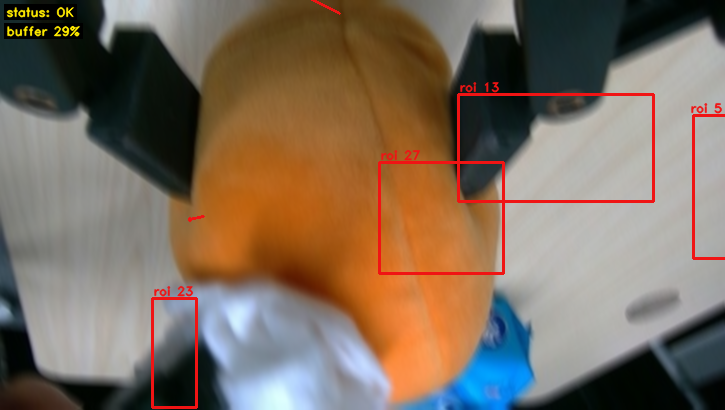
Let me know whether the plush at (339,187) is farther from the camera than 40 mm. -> yes
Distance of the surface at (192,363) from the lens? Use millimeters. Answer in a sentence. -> The depth is 73 mm.
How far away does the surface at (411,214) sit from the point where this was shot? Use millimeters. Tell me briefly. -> Estimated at 70 mm.
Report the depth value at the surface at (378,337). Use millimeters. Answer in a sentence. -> It's 71 mm away.
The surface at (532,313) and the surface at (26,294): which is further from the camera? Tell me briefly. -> The surface at (532,313), I'd say.
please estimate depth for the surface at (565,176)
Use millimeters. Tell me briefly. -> Close to 224 mm.
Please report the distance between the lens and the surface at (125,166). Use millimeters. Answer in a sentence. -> I'd estimate 184 mm.
